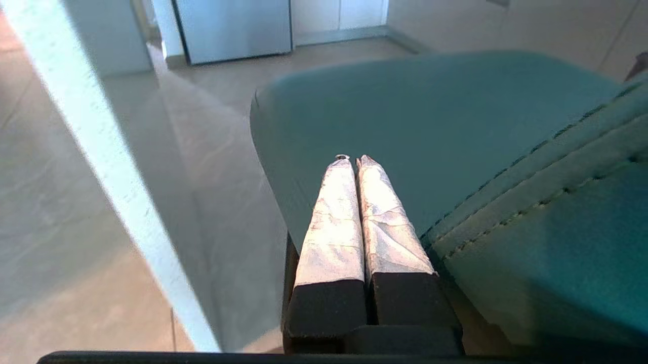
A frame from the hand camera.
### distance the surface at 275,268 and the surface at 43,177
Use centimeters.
93.9

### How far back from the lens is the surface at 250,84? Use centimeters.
175.9

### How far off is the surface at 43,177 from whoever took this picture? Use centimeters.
115.7

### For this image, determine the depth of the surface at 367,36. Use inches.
93.9

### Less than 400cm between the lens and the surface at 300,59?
Yep

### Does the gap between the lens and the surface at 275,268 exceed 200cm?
Nope

